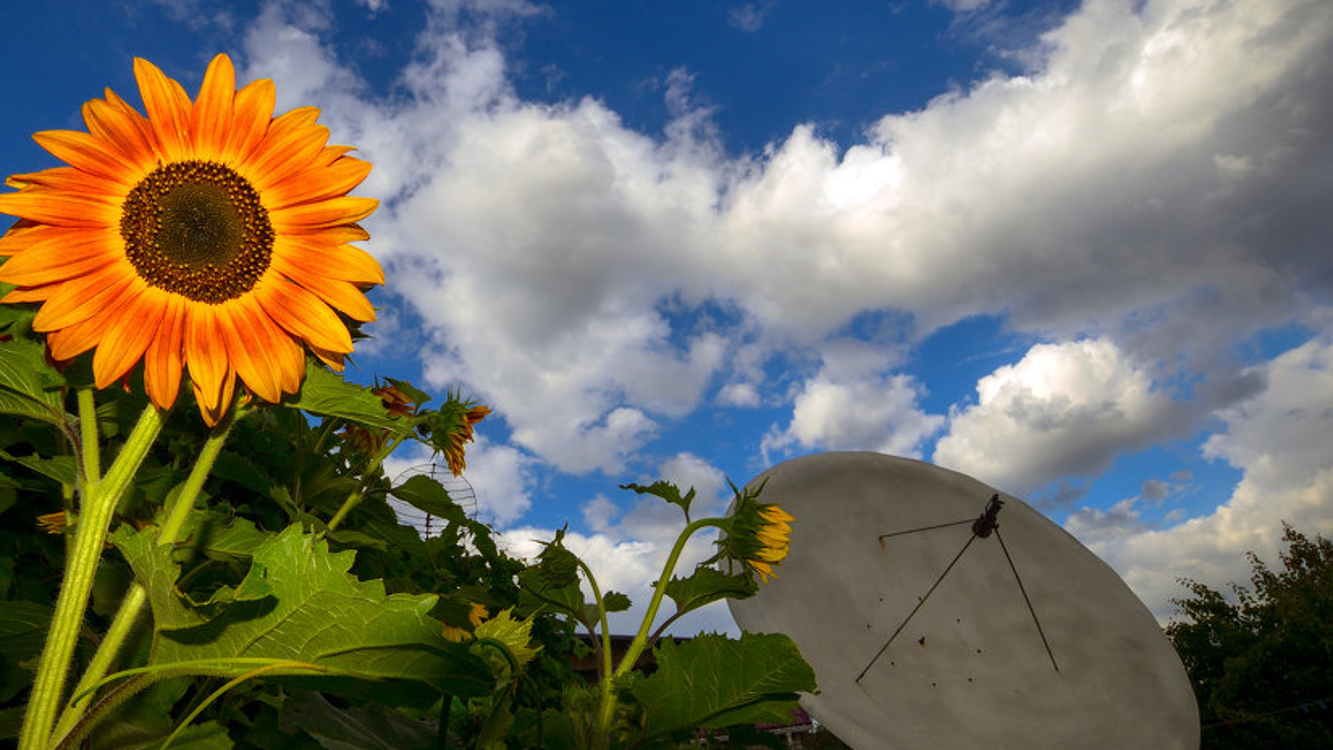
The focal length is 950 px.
Operator: Find the depth of the spot at pixel x=144, y=227. (in centimeters) Just the number.
Robot: 50.7
Operator: Estimate, in the real 3D scene, the distance from the spot at pixel x=403, y=631 to the sunflower leaf at x=302, y=624. (in centimeters) Just the number.
Robot: 4.5
Operator: Need depth of the spot at pixel x=332, y=616 from the camera. (in centimeters) Just the number.
Robot: 42.2
Operator: Give the depth of the sunflower leaf at x=302, y=624 relative to the camera. (in centimeters) Just the number.
Robot: 42.3
Operator: dist the spot at pixel x=39, y=204 to the spot at pixel x=144, y=227 (centimeters)? Just the number.
Robot: 5.1
